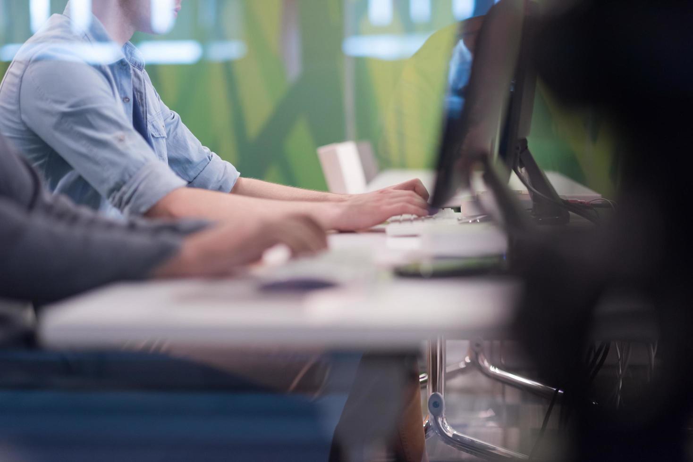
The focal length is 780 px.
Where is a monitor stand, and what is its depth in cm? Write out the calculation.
Position in the image: (539, 189)
Edge pixels: (517, 142), (557, 224)
Size in the image = √((557 - 517)² + (224 - 142)²) = 91 px
Actual size ≈ 21.1 cm
Distance = focal length · actual size / size in the image = 780 · 21.1 / 91 = 180.9 cm
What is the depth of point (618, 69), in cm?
107.5
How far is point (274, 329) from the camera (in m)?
0.987
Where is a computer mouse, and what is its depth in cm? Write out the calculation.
Position in the image: (297, 285)
Edge pixels: (260, 286), (336, 283)
Size in the image = √((336 - 260)² + (286 - 283)²) = 76 px
Actual size ≈ 10.8 cm
Distance = focal length · actual size / size in the image = 780 · 10.8 / 76 = 110.8 cm
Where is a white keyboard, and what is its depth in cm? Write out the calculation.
Position in the image: (419, 223)
Edge pixels: (385, 229), (461, 214)
Size in the image = √((461 - 385)² + (229 - 214)²) = 77 px
Actual size ≈ 16.7 cm
Distance = focal length · actual size / size in the image = 780 · 16.7 / 77 = 169.2 cm
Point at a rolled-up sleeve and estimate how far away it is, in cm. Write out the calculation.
Position in the image: (93, 133)
Edge pixels: (28, 64), (157, 201)
Size in the image = √((157 - 28)² + (201 - 64)²) = 188 px
Actual size ≈ 36.6 cm
Distance = focal length · actual size / size in the image = 780 · 36.6 / 188 = 151.9 cm
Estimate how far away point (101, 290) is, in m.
1.097
